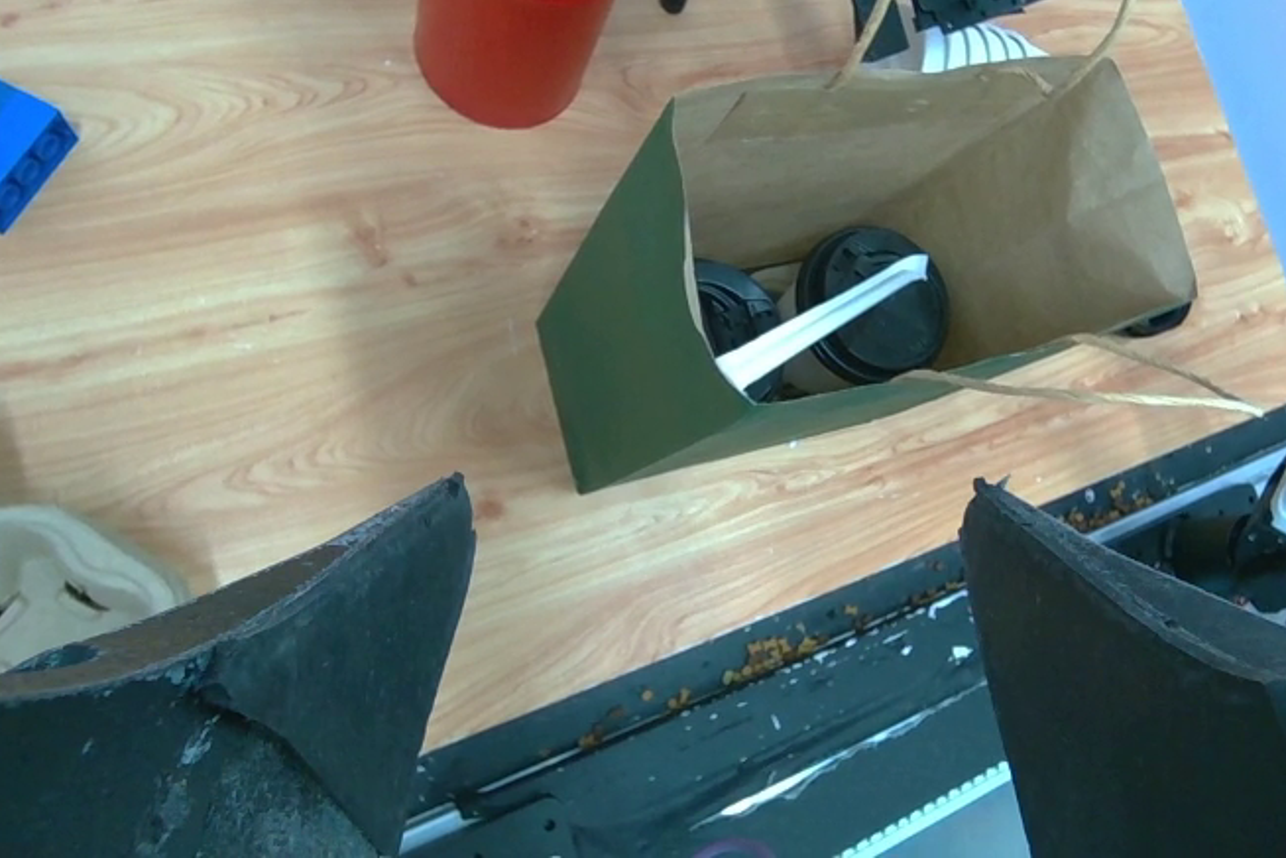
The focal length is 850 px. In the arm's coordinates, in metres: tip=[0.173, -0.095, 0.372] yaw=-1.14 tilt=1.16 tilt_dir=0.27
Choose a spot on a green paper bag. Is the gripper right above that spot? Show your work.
Green paper bag: pixel (1001, 170)
Spot straight below the gripper: (492, 563)
Offset right in the picture ≈ 0.210 m
Offset up in the picture ≈ 0.188 m
Picture right, in the arm's axes = (cos(yaw), sin(yaw)) = (cos(-1.14), sin(-1.14)) = (0.418, -0.909)
Picture up, in the arm's axes = (-sin(yaw), cos(yaw)) = (0.909, 0.418)
Move = offset right × picture right + offset up × picture up = 0.210 × (0.418, -0.909) + 0.188 × (0.909, 0.418) = (0.259, -0.112) m
Goal = tip + move = (0.173, -0.095) + (0.259, -0.112) = (0.432, -0.207) m
Distance to move = √(0.259² + (-0.112)²) = 0.282 m
Lined up (within 0.02 m)? 0.282 ≥ 0.02, so no
